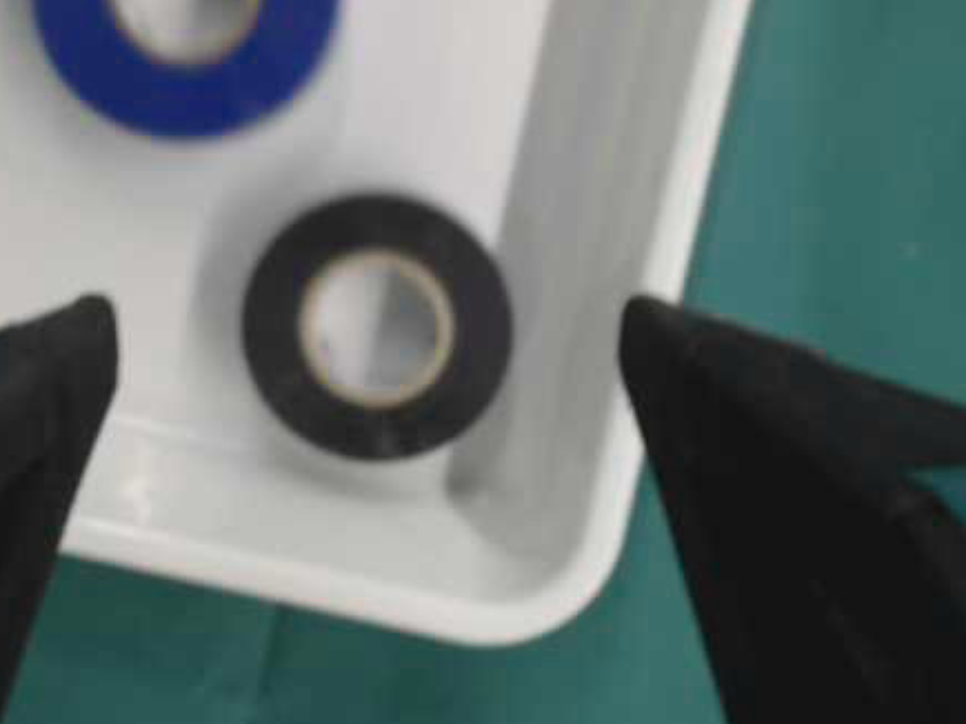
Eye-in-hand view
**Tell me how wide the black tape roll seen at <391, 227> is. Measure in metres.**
about 0.065m

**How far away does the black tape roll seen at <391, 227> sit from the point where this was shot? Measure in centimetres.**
about 34.0cm

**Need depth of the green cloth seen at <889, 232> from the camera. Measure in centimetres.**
about 35.4cm

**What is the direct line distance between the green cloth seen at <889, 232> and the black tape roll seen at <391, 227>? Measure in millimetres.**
about 126mm

